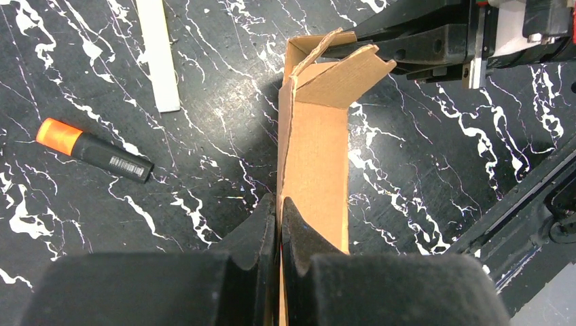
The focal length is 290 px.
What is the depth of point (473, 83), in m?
0.183
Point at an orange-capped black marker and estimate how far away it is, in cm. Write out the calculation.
Location: (58, 136)
Opposite edges: (89, 163), (99, 139)
Size in the image = sqrt((99 - 89)**2 + (163 - 139)**2) = 26 px
Real size ~ 2.5 cm
Depth = focal length * real size / size in the image = 290 * 2.5 / 26 = 27.9 cm
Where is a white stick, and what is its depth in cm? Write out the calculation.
Location: (164, 100)
Opposite edges: (147, 57), (170, 53)
Size in the image = sqrt((170 - 147)**2 + (57 - 53)**2) = 23 px
Real size ~ 2.3 cm
Depth = focal length * real size / size in the image = 290 * 2.3 / 23 = 29.0 cm
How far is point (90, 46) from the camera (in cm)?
29.1
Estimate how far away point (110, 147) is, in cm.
29.3
